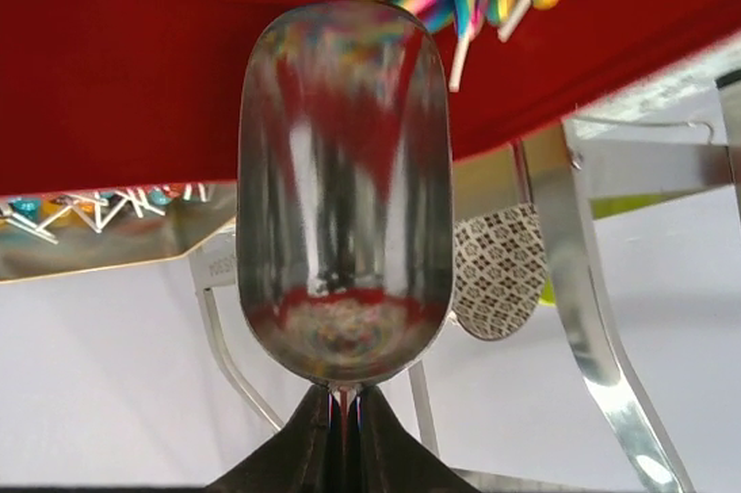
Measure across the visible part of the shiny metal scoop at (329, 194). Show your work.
True size ≈ 4.7 cm
Edge pixels: (239, 194), (450, 194)
Size in pixels = 450 - 239 = 211 px
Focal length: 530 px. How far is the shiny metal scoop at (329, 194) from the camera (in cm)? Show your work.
Depth = focal length * true size / size in pixels = 530 * 4.7 / 211 = 11.8 cm
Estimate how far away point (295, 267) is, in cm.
11.6
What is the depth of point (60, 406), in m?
0.53
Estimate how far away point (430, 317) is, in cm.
12.0
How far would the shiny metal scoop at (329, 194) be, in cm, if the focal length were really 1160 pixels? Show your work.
Depth = focal length * true size / size in pixels = 1160 * 4.7 / 211 = 25.8 cm
